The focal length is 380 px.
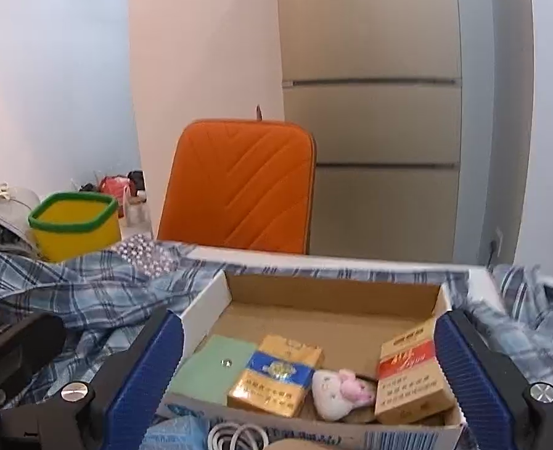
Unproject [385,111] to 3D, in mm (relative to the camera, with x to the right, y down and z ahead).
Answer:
(304, -321, 1007)

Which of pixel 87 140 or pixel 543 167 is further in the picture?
pixel 87 140

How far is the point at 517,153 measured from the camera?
1092 mm

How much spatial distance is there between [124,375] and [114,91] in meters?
3.528

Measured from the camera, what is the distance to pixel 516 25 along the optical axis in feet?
3.203

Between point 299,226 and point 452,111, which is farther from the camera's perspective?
point 452,111

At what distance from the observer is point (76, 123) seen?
276.4cm

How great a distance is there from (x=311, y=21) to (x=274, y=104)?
635 mm

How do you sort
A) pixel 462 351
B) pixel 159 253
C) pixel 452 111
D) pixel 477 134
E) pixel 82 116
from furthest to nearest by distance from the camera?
1. pixel 82 116
2. pixel 477 134
3. pixel 452 111
4. pixel 159 253
5. pixel 462 351

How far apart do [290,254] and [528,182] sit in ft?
3.014

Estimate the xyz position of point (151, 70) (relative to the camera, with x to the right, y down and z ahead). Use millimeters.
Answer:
(-628, -753, 1692)

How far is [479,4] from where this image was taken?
3.945ft

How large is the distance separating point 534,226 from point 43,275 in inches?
52.13

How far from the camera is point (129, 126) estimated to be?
3308mm

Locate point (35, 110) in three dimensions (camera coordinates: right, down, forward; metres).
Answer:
(-1.857, -0.841, 2.365)

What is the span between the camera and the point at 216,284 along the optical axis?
1.331 ft

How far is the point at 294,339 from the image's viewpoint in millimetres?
365

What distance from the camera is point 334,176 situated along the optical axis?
1.124m

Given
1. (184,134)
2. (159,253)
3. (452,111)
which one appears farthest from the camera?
(452,111)

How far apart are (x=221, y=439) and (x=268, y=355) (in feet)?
0.296

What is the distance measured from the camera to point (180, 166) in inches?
28.82

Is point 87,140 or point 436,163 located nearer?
point 436,163

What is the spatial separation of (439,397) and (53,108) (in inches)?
123.87
